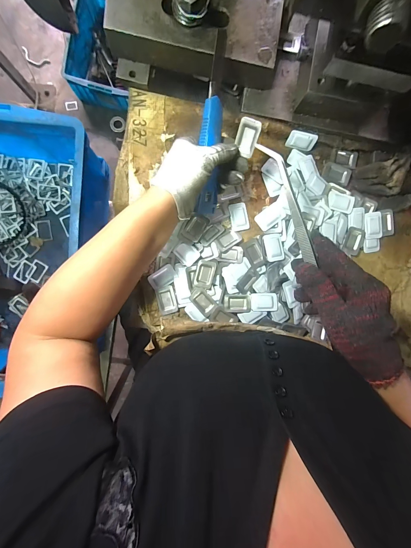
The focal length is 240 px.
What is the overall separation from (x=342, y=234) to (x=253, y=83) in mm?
248

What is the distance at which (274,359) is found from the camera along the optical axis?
0.867ft

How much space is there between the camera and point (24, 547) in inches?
5.28

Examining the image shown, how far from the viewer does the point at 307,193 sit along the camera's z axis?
0.364 metres

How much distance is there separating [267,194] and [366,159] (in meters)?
0.159

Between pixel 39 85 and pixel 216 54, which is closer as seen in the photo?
pixel 216 54

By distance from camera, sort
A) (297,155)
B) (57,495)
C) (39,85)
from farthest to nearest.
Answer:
1. (39,85)
2. (297,155)
3. (57,495)

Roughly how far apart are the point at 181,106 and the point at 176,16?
0.279 feet

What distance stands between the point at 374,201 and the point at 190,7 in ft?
1.131

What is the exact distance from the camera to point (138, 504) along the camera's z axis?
6.17 inches

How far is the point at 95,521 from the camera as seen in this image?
147 millimetres

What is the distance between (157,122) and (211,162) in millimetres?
132

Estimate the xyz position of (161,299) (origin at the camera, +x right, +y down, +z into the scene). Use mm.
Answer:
(-64, 37, 357)

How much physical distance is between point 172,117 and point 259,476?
403mm

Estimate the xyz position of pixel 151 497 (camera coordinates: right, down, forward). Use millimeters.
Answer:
(-36, 149, 162)

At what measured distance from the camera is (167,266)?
35.7cm

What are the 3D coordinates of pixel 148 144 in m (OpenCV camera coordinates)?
(-0.081, -0.183, 0.344)

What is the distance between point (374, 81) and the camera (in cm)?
26.7

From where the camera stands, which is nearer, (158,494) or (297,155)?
(158,494)

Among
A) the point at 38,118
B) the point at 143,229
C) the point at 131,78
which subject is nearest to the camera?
the point at 143,229

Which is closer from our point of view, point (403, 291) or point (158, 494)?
point (158, 494)

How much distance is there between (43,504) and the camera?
15.1 centimetres

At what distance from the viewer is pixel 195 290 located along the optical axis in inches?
14.05
